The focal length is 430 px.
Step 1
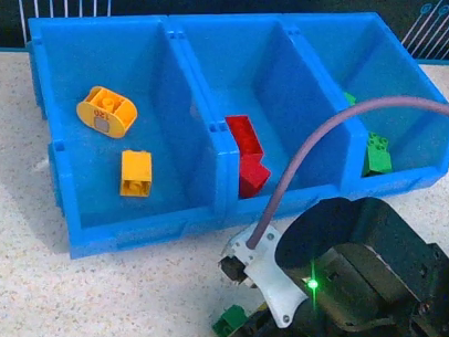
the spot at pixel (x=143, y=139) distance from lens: 53 cm.
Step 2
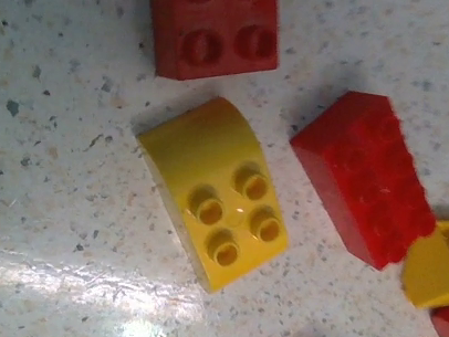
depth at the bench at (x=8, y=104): 12 cm.
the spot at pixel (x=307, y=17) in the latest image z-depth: 15 cm.
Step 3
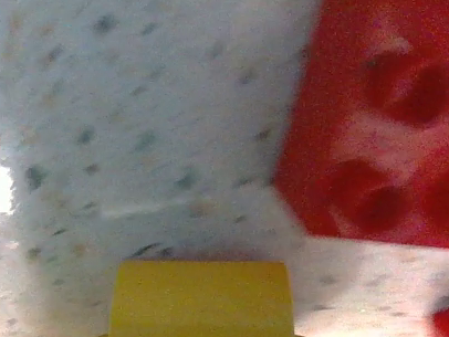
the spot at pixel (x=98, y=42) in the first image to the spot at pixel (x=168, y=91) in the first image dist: 9 cm.
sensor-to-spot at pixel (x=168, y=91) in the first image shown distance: 50 cm.
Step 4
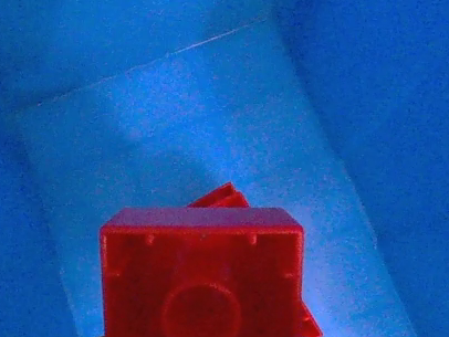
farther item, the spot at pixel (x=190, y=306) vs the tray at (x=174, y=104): The tray at (x=174, y=104).
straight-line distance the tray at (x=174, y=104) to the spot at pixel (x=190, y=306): 14 cm.
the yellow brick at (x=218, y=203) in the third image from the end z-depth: 13 cm.
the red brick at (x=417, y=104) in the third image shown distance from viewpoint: 6 cm.
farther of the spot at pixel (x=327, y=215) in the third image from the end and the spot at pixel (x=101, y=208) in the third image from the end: The spot at pixel (x=327, y=215) in the third image from the end.
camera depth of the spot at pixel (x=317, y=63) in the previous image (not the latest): 7 cm.
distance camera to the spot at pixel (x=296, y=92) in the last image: 19 cm.
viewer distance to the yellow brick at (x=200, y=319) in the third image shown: 7 cm.
